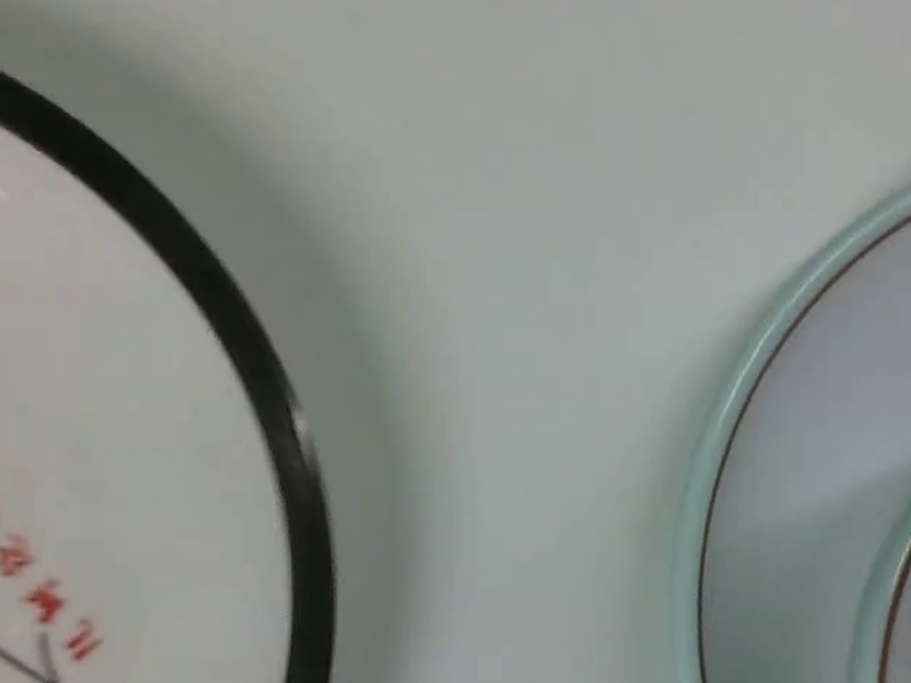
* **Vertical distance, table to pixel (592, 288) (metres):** 0.000
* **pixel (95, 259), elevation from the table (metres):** 0.017
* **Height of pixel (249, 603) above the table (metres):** 0.016
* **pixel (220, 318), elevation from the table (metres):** 0.025
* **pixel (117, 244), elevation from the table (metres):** 0.021
